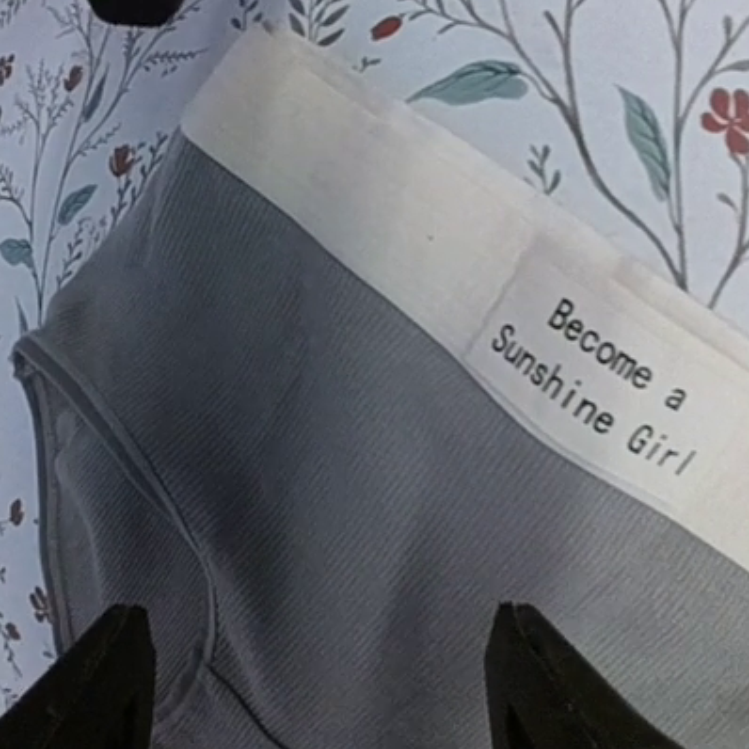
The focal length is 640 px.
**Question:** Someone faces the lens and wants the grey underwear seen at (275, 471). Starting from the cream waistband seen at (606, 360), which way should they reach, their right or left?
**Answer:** right

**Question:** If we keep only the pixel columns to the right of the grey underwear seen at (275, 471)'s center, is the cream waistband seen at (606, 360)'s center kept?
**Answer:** yes

